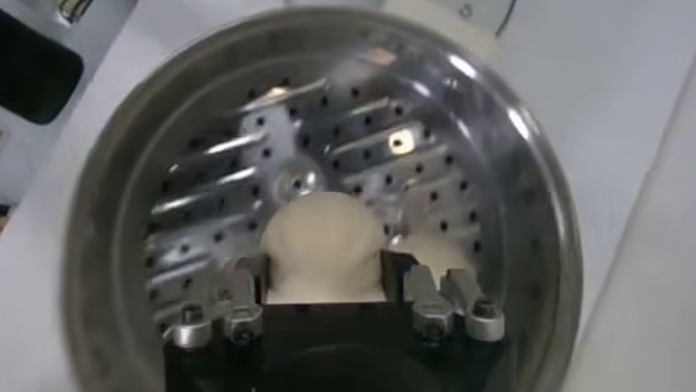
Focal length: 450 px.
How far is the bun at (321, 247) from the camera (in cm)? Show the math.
Real span ≈ 6.1 cm
Edges: (263, 247), (384, 247)
Span in pixels = 384 - 263 = 121 px
Depth = focal length × real span / span in pixels = 450 × 6.1 / 121 = 22.7 cm
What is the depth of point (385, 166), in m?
0.342
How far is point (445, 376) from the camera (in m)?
0.132
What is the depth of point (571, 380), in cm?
48.1
